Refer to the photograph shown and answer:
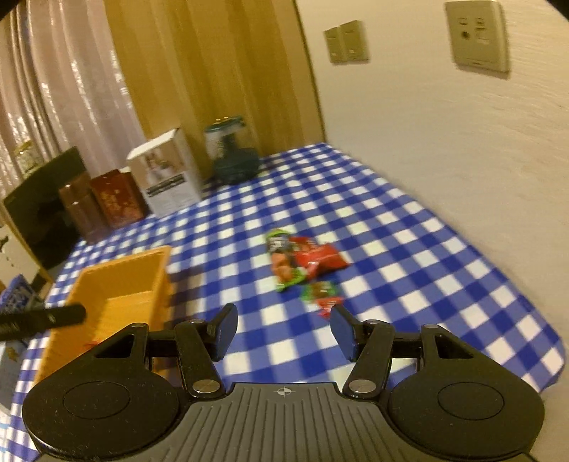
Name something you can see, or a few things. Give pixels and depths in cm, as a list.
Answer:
- red packet [320, 257]: 34.5 cm
- long green-edged packet [282, 261]: 36.2 cm
- blue-and-white checked cloth [409, 248]: 35.0 cm

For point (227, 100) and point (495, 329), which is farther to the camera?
point (227, 100)

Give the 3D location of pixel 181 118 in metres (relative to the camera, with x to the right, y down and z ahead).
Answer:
(-0.277, -0.346, 0.627)

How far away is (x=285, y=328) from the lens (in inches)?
11.90

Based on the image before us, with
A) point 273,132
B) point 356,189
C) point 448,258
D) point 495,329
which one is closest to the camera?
point 495,329

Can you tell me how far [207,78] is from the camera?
58.3 cm

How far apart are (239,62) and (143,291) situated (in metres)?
0.606

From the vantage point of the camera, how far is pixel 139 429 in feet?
0.126

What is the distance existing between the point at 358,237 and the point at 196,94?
562mm

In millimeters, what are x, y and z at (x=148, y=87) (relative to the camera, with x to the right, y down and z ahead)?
(-358, -421, 549)

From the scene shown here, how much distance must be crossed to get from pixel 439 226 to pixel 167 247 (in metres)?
0.429

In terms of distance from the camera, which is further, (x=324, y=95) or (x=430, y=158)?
(x=324, y=95)

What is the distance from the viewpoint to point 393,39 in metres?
0.293

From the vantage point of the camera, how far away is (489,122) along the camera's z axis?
213 mm

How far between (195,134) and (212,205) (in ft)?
0.775

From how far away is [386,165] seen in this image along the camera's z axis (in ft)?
1.628

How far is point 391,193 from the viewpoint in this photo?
46.5cm

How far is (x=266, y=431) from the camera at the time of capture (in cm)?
4.4
